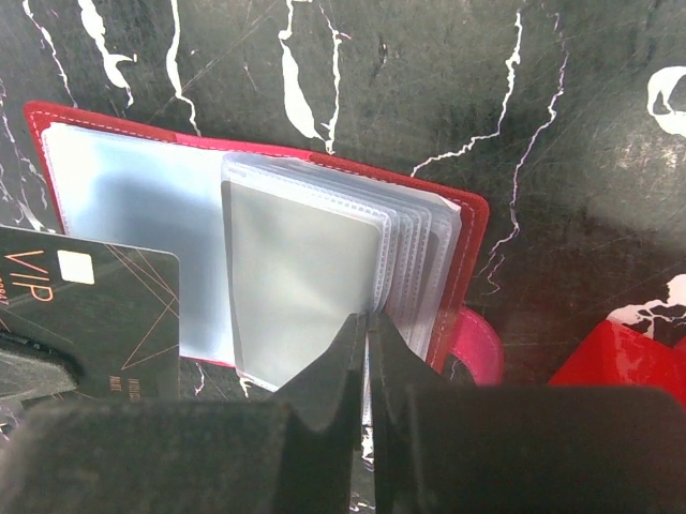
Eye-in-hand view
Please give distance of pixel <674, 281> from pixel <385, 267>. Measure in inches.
3.2 inches
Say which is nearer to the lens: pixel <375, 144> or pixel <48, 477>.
pixel <48, 477>
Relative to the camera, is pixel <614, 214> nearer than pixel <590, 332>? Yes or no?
yes
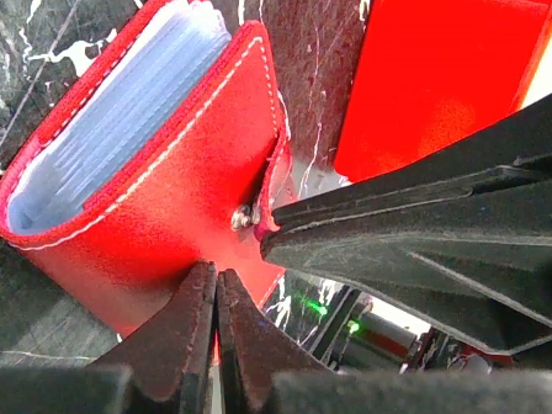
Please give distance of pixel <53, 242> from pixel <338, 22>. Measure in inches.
6.8 inches
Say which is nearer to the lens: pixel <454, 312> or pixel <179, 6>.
pixel <179, 6>
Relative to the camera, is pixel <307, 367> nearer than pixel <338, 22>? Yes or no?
yes
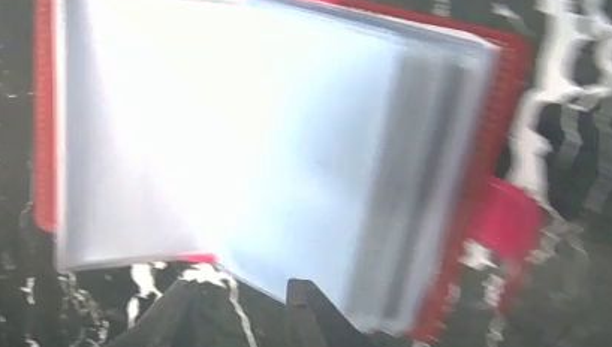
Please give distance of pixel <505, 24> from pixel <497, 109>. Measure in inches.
0.9 inches
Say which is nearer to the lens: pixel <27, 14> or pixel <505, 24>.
pixel <505, 24>
